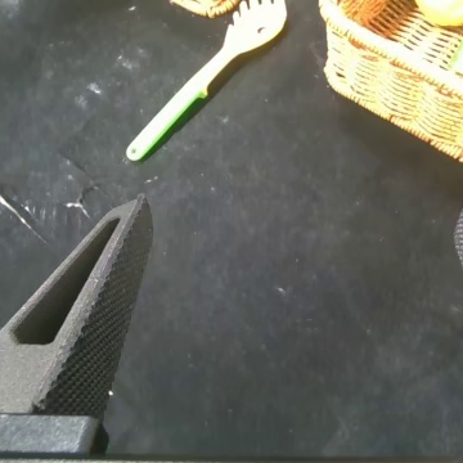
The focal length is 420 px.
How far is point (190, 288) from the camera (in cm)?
28.8
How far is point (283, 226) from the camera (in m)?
0.29
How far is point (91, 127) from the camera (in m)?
0.35
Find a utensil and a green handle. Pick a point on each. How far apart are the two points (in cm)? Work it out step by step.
Utensil: pixel (259, 18), depth ≈ 34.4 cm
Green handle: pixel (193, 90), depth ≈ 32.7 cm
Offset in the image plane ≈ 8.3 cm
Depth offset = 34.4 − 32.7 = 1.7 cm
Total distance = √(offset in the image plane² + depth offset²) = √(8.3² + 1.7²) = 8.5 cm
